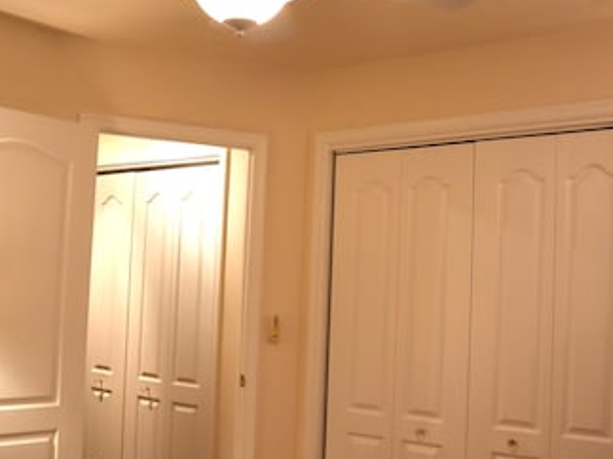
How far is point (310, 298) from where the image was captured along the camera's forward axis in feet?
12.9

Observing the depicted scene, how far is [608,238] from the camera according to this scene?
10.3 feet

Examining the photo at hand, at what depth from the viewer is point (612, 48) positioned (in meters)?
3.15

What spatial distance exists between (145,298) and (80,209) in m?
1.39

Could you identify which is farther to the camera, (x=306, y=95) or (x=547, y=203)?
(x=306, y=95)

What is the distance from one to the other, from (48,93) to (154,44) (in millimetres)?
527

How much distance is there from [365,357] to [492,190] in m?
1.01

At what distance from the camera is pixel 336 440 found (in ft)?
12.6

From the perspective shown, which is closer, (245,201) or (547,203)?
(547,203)

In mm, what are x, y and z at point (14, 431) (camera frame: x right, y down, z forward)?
(-1191, 827, 3288)

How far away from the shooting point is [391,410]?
12.0 ft

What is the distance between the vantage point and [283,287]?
395 centimetres

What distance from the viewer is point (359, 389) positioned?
3783mm

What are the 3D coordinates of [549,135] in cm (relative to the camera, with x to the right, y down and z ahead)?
(103, -40, 331)

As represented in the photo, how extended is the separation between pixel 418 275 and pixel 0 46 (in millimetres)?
2068

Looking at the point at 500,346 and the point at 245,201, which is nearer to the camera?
the point at 500,346

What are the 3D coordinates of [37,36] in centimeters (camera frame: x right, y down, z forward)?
(-118, -84, 355)

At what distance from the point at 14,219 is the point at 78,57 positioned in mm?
829

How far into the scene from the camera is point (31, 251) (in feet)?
11.0

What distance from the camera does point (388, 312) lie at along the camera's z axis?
3.72m

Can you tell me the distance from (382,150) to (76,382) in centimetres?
175
